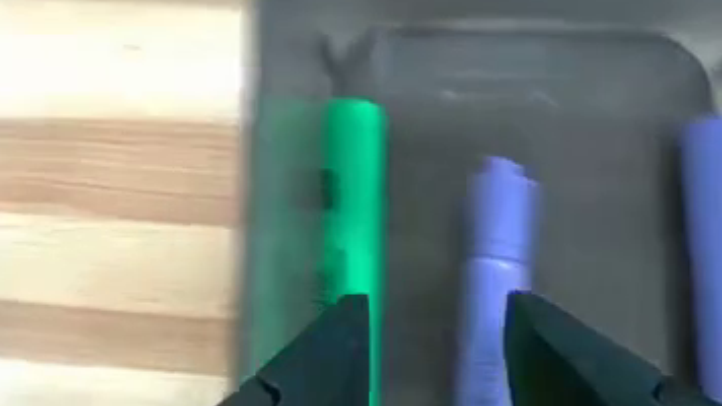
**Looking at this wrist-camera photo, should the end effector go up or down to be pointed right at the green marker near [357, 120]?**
Per the wrist feed, pointing the jaws at the green marker near [357, 120] needs a move up.

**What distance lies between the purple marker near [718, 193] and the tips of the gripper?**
Distance from the claw tips to the purple marker near [718, 193] is estimated at 4.3in.

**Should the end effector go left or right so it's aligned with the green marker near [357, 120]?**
The green marker near [357, 120] is positioned to the gripper's left.

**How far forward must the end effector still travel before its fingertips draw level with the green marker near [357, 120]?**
The axial distance from the jaws to the green marker near [357, 120] is 3.5in.

